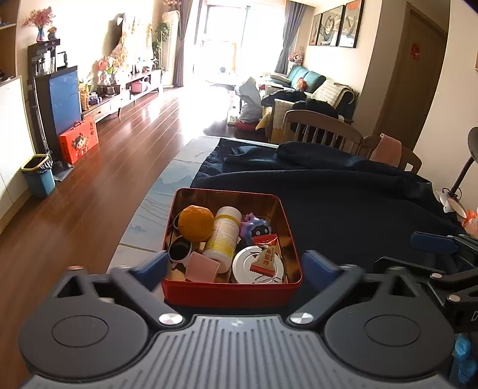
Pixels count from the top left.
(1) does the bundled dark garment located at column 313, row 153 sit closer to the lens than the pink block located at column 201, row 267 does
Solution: no
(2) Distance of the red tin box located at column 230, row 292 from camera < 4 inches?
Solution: no
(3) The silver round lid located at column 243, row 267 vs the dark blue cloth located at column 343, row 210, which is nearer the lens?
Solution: silver round lid
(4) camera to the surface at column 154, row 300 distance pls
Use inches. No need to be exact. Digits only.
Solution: 3
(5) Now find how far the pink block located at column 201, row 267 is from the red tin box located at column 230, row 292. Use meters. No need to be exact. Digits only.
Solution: 0.05
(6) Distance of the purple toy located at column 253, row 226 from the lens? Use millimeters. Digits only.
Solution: 341
